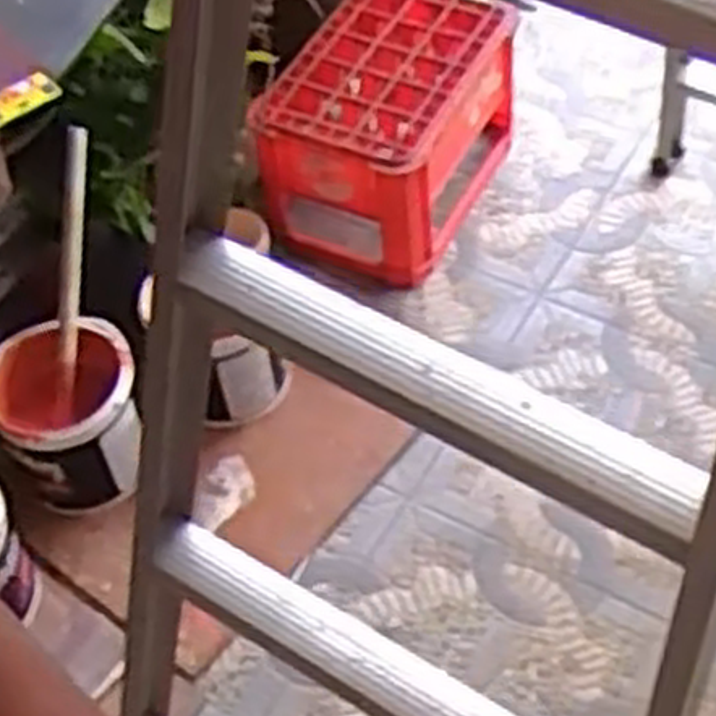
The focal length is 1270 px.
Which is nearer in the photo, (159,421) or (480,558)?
(159,421)

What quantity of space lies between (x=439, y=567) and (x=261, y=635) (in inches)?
25.69

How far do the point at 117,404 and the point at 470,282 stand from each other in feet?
1.929

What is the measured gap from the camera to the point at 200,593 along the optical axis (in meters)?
1.046

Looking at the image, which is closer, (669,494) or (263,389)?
(669,494)

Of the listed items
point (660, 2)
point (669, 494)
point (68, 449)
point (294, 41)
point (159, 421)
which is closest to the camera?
point (660, 2)

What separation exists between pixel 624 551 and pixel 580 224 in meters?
0.582

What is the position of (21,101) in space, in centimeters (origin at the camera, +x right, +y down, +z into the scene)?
(-34.9, -26.8, 132.6)

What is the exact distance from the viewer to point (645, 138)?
207.2 centimetres

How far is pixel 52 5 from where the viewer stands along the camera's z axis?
1.474m

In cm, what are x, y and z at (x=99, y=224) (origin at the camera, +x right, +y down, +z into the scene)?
(-35.3, -18.4, 175.4)

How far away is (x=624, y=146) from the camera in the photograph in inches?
81.00

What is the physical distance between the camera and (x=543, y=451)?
2.540 ft

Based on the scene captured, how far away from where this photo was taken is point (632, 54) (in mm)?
2131

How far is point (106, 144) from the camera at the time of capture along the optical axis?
170.4cm

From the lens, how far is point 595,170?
6.688ft

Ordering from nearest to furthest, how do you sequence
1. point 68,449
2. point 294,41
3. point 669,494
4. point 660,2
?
point 660,2 → point 669,494 → point 68,449 → point 294,41

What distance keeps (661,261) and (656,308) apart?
0.087m

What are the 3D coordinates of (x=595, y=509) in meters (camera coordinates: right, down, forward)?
(0.142, 0.090, 0.761)

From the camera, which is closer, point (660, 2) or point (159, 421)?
point (660, 2)

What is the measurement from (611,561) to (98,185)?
2.777 ft

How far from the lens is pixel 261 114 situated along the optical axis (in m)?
1.813

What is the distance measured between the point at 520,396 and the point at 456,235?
4.047 feet
